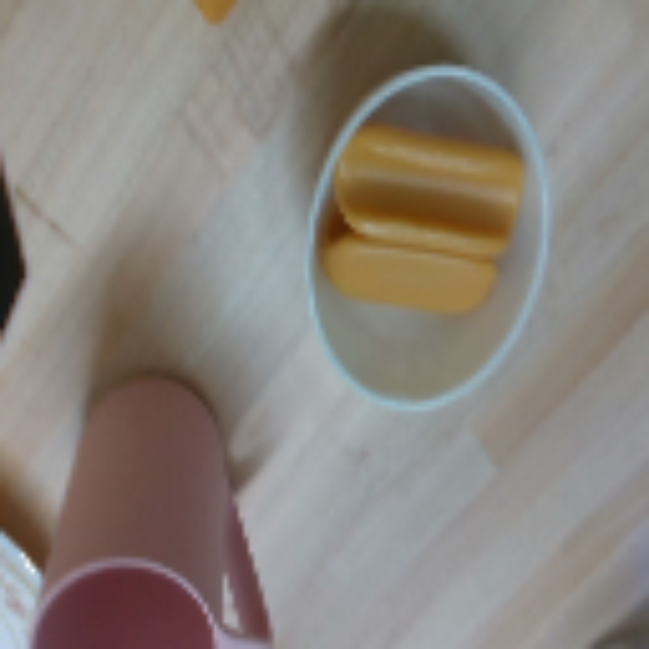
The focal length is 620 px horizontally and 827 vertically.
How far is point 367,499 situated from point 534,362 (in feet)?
0.37

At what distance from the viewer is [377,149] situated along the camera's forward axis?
0.890 feet

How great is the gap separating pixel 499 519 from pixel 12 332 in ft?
0.95

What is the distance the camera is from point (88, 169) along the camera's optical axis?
290 millimetres

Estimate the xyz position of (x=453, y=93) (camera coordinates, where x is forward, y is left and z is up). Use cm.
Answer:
(29.4, -6.0, 8.0)

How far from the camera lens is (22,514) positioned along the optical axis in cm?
34.9

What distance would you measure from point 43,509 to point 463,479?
0.24 meters

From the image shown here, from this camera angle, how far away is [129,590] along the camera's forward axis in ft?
1.04

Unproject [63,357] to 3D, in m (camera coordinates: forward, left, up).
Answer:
(0.320, 0.133, -0.013)

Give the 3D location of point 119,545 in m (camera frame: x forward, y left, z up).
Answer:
(0.249, 0.081, -0.066)

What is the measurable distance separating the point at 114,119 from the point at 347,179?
108 millimetres

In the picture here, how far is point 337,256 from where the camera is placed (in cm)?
28.4

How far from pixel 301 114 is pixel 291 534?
0.621ft

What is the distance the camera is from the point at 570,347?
0.35 meters

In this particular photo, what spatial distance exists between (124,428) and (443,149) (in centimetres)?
17.4

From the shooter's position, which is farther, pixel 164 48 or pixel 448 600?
pixel 448 600

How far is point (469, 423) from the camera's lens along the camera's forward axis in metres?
0.36

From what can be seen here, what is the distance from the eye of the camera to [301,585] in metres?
0.39

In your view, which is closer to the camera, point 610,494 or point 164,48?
point 164,48

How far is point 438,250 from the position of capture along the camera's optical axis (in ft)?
0.94
